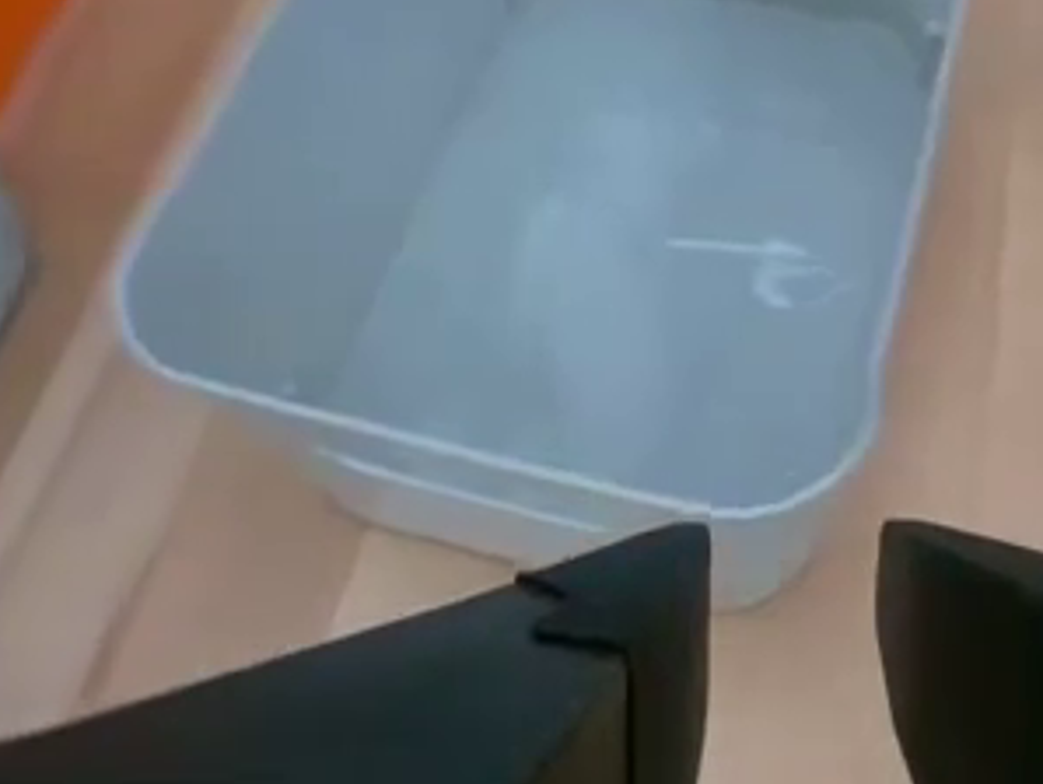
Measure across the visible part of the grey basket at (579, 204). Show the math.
Actual size ≈ 17.1 cm
Edges: (250, 49), (922, 203)
Size in pixels = √((922 − 250)² + (203 − 49)²) = 689 px
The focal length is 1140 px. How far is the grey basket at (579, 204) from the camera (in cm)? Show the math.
Distance = focal length × actual size / size in pixels = 1140 × 17.1 / 689 = 28.3 cm
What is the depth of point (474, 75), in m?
0.328
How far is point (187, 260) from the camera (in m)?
0.226
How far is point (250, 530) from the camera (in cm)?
26.8
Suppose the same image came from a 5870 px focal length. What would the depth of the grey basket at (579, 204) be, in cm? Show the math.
Distance = focal length × actual size / size in pixels = 5870 × 17.1 / 689 = 145.7 cm
